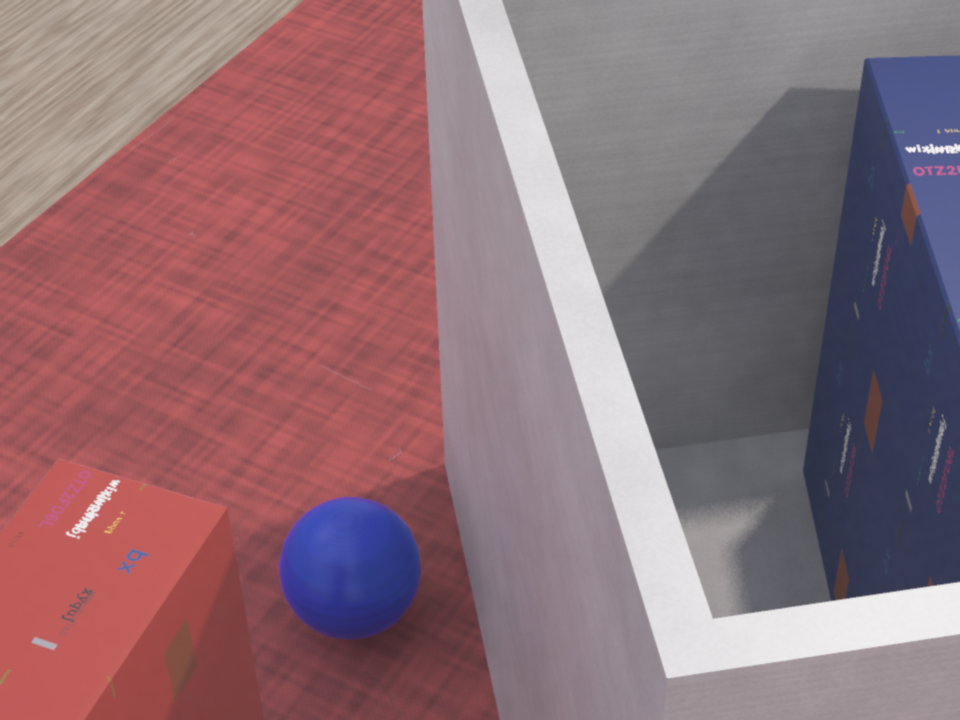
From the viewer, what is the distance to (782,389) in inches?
23.00

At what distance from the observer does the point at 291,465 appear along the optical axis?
596mm

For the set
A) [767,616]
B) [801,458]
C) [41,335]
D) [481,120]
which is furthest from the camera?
[41,335]

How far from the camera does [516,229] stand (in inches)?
13.82

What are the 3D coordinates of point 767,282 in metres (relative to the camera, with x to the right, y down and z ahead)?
(0.090, -0.024, 0.551)

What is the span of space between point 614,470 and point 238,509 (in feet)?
1.025

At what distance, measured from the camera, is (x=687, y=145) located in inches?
20.05

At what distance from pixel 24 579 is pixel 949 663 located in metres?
0.170

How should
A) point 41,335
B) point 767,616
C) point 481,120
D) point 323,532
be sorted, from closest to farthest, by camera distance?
point 767,616
point 481,120
point 323,532
point 41,335

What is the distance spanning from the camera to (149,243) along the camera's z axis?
68.5 cm

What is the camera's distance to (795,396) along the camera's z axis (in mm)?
587

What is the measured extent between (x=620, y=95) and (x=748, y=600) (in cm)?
16.3

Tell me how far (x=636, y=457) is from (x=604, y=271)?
25.1cm

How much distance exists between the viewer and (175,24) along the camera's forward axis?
89.53 inches

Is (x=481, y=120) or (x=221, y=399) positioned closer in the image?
(x=481, y=120)

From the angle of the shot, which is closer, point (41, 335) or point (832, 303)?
point (832, 303)

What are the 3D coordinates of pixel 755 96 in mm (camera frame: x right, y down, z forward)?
(78, -75, 502)

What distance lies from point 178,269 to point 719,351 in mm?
222

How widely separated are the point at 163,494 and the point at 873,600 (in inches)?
5.76

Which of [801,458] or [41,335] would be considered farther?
[41,335]

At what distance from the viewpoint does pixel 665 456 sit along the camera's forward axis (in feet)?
1.939

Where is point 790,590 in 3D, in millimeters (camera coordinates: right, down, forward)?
(96, 72, 547)

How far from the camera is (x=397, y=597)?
0.520m
